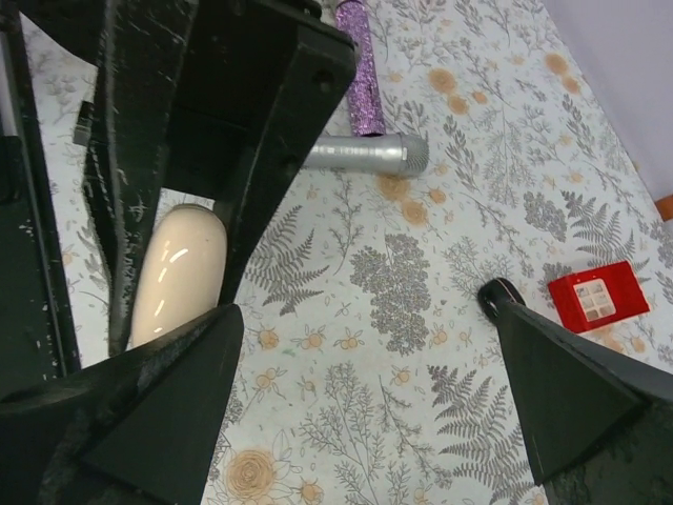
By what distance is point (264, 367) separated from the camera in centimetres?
42.3

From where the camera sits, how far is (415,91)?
0.577 m

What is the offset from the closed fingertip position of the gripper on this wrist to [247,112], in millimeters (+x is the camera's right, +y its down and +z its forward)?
(-44, -72, 25)

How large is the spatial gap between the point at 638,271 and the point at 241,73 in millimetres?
574

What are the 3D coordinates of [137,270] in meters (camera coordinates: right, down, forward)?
(-0.065, 0.006, 0.154)

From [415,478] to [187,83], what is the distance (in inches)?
15.20

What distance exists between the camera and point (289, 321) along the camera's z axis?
0.442 metres

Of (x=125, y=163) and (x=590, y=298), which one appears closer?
(x=125, y=163)

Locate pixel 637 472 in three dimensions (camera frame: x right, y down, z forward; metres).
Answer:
(0.048, 0.035, 0.068)

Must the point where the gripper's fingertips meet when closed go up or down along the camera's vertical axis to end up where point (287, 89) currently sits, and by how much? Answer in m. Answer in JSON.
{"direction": "up", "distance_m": 0.073}

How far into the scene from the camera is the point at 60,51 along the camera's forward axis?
0.501 m

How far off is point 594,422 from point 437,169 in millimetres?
483

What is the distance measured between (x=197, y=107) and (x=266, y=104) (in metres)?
0.030

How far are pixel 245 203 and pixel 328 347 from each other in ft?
0.978

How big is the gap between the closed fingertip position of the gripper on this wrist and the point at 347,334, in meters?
0.306

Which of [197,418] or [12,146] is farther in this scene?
[12,146]

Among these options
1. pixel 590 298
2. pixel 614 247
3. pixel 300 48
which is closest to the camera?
pixel 300 48

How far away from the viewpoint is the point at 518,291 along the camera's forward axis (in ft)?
1.566

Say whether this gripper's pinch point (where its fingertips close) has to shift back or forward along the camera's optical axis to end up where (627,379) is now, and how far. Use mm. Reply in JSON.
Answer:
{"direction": "back", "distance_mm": 71}

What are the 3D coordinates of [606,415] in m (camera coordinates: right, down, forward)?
(0.049, 0.029, 0.077)

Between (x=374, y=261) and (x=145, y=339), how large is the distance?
0.359 metres

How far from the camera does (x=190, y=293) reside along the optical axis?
0.138m

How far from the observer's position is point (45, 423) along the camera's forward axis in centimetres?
6.5

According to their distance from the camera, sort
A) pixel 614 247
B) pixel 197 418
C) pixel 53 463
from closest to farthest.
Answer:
1. pixel 53 463
2. pixel 197 418
3. pixel 614 247

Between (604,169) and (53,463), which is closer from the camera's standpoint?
(53,463)

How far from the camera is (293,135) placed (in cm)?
16.0

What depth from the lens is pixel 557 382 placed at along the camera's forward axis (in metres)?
0.098
